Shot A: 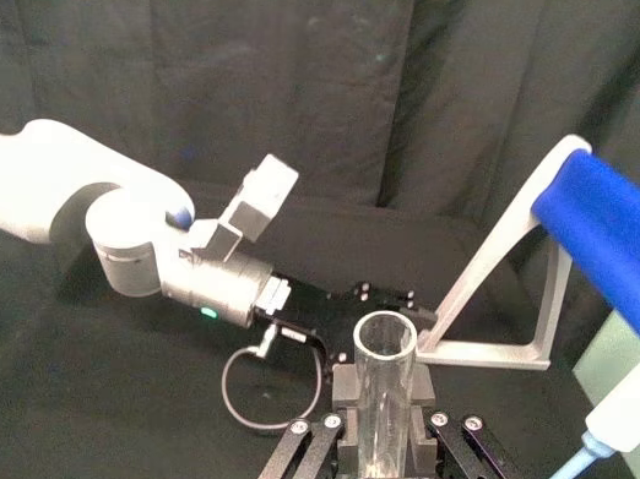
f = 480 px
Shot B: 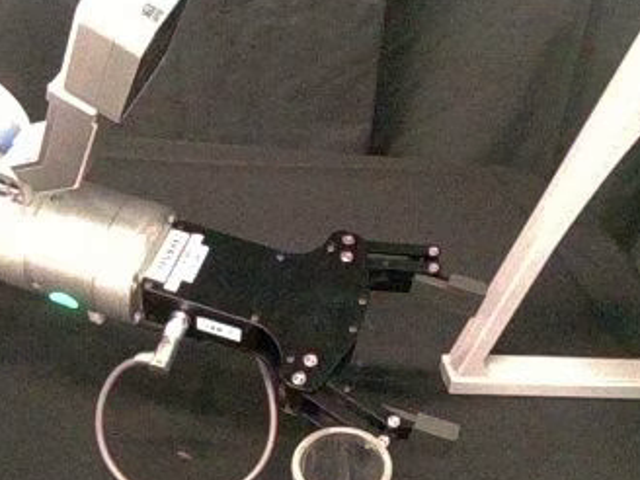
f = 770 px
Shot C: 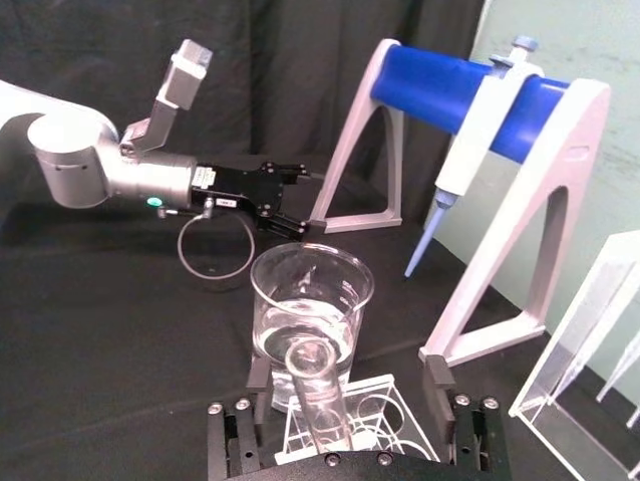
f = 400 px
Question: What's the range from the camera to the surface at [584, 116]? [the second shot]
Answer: About 78.9 centimetres.

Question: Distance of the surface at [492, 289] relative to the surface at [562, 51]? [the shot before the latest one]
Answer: About 38.6 centimetres.

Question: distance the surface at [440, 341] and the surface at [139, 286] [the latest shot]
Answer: About 33.4 centimetres.

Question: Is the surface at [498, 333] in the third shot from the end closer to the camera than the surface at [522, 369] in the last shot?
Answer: No.

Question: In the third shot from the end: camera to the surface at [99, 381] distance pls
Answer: About 45.9 centimetres.

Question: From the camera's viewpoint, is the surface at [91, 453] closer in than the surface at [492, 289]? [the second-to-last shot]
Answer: Yes.

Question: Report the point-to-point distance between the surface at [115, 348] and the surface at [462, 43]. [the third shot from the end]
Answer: About 61.8 centimetres.

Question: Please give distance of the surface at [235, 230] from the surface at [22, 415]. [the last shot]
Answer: About 33.1 centimetres.

